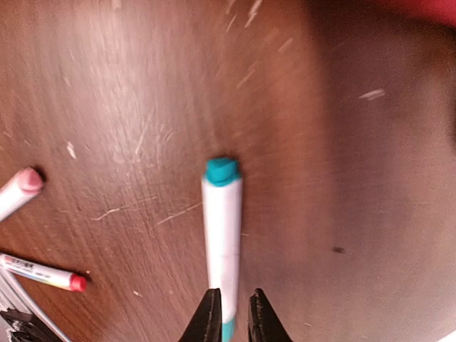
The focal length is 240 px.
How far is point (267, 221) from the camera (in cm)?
10.4
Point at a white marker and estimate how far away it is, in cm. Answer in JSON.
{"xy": [222, 182], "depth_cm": 8.9}
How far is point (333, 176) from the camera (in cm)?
9.6
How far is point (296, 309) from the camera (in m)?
0.133
